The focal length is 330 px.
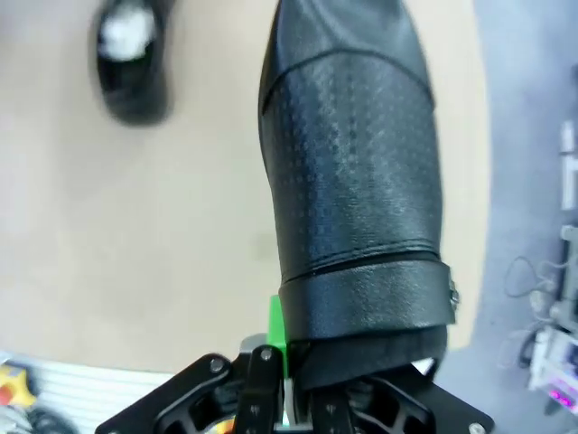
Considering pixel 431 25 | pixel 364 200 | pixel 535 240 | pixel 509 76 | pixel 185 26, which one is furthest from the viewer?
pixel 535 240

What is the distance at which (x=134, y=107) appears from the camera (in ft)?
0.823

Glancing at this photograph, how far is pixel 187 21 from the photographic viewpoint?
1.018 ft

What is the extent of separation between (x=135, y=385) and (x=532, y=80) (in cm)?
213.2

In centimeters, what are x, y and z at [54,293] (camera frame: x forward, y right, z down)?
(34.0, -30.0, 8.8)

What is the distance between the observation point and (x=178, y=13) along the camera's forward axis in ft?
1.007

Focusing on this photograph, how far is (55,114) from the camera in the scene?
30.6cm

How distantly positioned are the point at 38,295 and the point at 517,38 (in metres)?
2.179

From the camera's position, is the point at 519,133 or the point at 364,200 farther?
the point at 519,133

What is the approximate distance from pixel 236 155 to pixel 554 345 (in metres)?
2.424

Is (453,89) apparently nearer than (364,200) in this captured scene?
No

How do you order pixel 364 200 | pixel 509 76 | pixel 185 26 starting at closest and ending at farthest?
pixel 364 200
pixel 185 26
pixel 509 76

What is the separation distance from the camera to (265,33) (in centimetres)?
32.5

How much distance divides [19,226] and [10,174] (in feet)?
0.226

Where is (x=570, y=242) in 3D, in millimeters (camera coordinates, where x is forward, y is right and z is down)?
(1496, 1748, 114)

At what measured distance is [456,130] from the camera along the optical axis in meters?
0.370

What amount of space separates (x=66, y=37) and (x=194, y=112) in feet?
0.686

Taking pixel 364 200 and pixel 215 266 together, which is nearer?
pixel 364 200

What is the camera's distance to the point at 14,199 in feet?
1.031

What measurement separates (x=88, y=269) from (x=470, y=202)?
1.609 feet

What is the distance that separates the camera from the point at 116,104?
0.780 feet

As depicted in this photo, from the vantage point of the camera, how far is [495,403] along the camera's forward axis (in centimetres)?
161.3

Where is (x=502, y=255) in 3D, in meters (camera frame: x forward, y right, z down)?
(1.425, 1.089, 0.158)
